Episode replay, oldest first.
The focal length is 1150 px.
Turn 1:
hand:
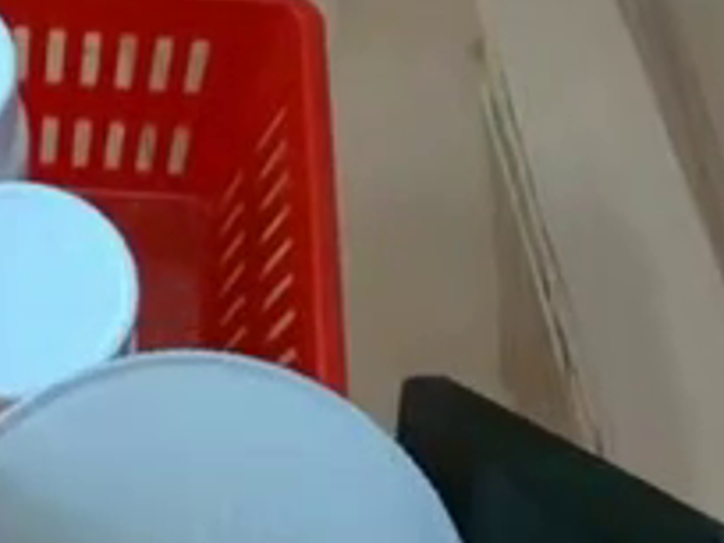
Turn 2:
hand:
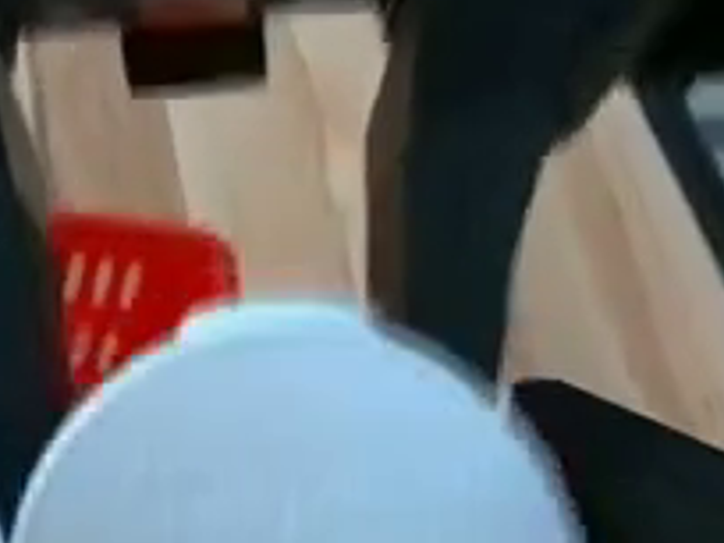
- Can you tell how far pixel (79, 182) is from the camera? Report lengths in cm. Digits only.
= 33.6
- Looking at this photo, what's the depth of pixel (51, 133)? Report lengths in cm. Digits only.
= 34.2
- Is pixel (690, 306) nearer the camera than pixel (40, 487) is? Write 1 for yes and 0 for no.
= 0
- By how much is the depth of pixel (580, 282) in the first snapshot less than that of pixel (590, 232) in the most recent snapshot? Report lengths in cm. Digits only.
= 13.0
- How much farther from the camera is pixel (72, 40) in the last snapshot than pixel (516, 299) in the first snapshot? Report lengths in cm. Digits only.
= 9.7
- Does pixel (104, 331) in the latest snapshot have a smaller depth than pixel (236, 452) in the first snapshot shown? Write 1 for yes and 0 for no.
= 0
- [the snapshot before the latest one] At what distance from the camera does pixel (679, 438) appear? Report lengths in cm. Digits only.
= 26.4
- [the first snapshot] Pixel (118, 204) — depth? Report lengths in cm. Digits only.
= 24.8
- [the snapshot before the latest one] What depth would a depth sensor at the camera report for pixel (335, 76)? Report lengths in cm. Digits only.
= 28.4
